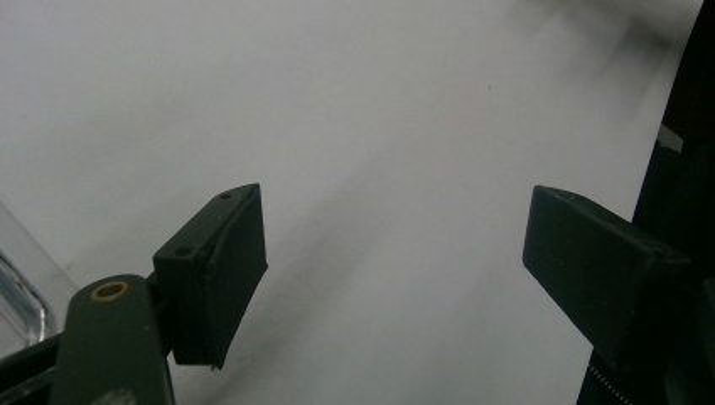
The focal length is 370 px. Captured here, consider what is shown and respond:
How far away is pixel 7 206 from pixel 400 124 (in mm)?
167

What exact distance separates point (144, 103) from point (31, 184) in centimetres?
5.2

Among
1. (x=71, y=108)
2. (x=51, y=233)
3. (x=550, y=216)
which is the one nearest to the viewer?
(x=550, y=216)

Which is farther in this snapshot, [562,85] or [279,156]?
[562,85]

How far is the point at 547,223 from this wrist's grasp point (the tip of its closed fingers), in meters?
0.043

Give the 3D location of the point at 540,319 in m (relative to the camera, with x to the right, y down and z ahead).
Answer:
(0.084, 0.054, 0.168)

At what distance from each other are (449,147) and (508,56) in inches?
4.04

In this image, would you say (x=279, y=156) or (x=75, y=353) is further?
(x=279, y=156)

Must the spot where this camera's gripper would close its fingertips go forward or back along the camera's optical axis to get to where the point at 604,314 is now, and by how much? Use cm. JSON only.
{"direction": "back", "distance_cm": 3.6}

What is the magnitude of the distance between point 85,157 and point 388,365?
144 millimetres

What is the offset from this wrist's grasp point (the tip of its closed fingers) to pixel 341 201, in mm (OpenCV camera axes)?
(-17, -2, 54)

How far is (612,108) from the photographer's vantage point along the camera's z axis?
10.09 inches

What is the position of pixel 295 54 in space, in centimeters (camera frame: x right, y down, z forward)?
(-3.3, -8.0, 19.6)

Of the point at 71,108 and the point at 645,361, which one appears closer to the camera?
the point at 645,361

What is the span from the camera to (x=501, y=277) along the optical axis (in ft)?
0.564

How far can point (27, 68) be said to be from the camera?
0.153m

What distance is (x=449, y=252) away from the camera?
6.70 inches

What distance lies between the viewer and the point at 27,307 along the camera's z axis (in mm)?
119

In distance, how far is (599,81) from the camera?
267 millimetres

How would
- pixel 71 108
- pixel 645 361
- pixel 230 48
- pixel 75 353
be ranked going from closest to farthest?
1. pixel 75 353
2. pixel 645 361
3. pixel 71 108
4. pixel 230 48

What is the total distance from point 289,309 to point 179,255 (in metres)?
0.080

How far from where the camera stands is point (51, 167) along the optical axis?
0.139 metres

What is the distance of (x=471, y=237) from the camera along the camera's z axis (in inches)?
6.97

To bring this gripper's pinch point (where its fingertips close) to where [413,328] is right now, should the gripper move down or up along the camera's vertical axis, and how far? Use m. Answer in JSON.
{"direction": "down", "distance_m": 0.050}

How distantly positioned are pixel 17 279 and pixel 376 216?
0.433 ft

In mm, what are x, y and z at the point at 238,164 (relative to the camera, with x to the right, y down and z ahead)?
(-52, -17, 160)

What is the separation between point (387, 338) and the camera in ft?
0.476
